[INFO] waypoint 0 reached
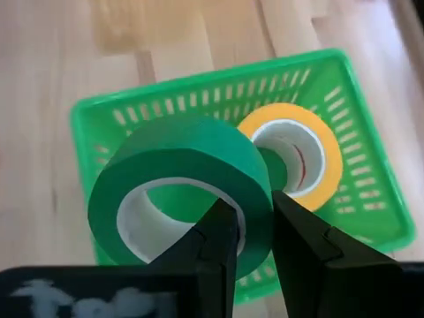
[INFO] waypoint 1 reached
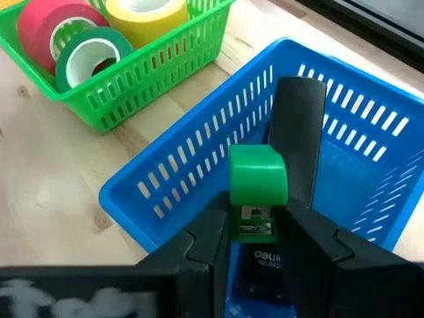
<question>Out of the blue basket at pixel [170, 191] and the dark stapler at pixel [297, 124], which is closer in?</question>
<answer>Between the blue basket at pixel [170, 191] and the dark stapler at pixel [297, 124], the lens is nearest to the dark stapler.</answer>
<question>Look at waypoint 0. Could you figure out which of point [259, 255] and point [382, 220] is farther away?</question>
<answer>Between point [259, 255] and point [382, 220], the more distant from the lens is point [382, 220].</answer>
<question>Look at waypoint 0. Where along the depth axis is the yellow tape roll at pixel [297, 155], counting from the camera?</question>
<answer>The yellow tape roll at pixel [297, 155] is at a depth of 15.8 centimetres.</answer>
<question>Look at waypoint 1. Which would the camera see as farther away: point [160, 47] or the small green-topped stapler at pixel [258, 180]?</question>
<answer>Out of point [160, 47] and the small green-topped stapler at pixel [258, 180], the one further from the camera is point [160, 47].</answer>
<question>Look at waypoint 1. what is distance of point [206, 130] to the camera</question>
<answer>Along the camera's viewing axis, point [206, 130] is 16.7 centimetres out.</answer>
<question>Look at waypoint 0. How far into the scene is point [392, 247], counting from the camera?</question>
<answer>From the lens, point [392, 247] is about 13.8 centimetres away.</answer>
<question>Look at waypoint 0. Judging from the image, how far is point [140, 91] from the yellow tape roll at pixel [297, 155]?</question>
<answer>The distance of point [140, 91] from the yellow tape roll at pixel [297, 155] is about 9.0 centimetres.</answer>
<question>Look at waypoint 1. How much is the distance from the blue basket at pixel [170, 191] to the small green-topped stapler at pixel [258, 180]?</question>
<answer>A string stretched from the blue basket at pixel [170, 191] to the small green-topped stapler at pixel [258, 180] would measure 8.8 centimetres.</answer>
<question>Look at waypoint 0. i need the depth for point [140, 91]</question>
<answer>From where the picture was taken, point [140, 91] is about 14.7 centimetres away.</answer>
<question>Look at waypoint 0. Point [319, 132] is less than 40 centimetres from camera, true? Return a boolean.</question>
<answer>True</answer>
